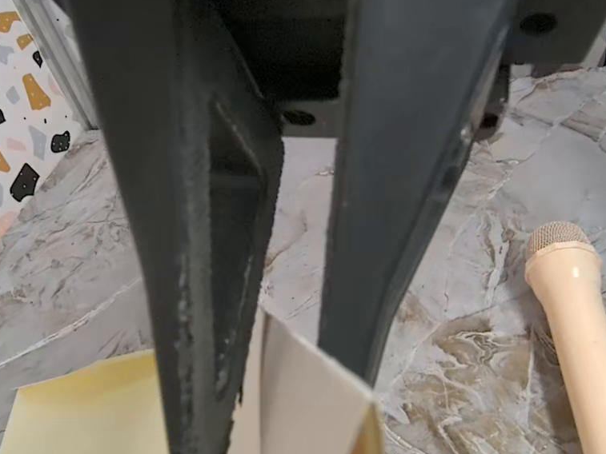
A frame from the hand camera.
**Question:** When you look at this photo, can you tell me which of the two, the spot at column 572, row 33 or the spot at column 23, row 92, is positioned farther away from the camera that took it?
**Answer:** the spot at column 23, row 92

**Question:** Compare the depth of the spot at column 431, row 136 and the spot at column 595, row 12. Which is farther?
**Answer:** the spot at column 595, row 12

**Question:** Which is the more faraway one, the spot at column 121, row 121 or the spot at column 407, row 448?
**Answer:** the spot at column 407, row 448

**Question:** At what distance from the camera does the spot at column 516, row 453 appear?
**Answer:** 33.8 centimetres

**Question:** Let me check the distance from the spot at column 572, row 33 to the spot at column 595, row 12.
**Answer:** 0.6 centimetres

